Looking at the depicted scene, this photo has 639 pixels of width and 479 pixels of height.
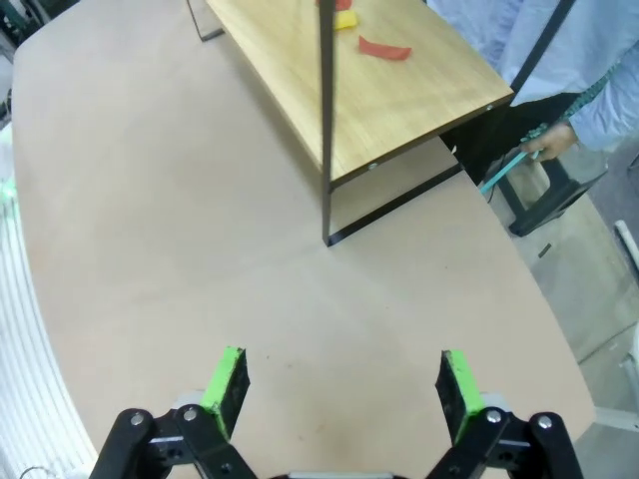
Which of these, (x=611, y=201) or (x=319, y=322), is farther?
(x=611, y=201)

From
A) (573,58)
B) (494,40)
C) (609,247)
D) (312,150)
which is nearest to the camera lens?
(312,150)

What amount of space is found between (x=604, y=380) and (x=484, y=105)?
1550mm

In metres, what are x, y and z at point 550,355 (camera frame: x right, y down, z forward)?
(0.287, 0.134, 0.369)

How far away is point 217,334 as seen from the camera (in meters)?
0.386

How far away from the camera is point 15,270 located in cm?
55.4

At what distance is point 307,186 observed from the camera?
42.8cm

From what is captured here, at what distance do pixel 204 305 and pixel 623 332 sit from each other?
1711mm

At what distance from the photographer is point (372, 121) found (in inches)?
10.46

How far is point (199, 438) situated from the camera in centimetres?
8.2

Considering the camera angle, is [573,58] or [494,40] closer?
[573,58]

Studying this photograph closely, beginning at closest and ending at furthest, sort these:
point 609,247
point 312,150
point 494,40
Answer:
point 312,150, point 494,40, point 609,247

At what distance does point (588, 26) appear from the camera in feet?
0.971

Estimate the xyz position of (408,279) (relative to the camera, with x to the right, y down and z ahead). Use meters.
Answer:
(0.102, 0.036, 0.397)

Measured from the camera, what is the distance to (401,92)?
0.273m

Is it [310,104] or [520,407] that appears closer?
[310,104]

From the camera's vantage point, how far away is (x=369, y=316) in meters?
0.388

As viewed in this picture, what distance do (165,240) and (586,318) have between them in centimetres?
156.4

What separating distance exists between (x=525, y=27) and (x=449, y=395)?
458mm

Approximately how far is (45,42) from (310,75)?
2.384 ft

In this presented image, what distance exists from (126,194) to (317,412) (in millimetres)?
365

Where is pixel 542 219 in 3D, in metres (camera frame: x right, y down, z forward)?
(0.796, -0.102, 1.110)

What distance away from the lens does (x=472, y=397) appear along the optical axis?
0.330 feet
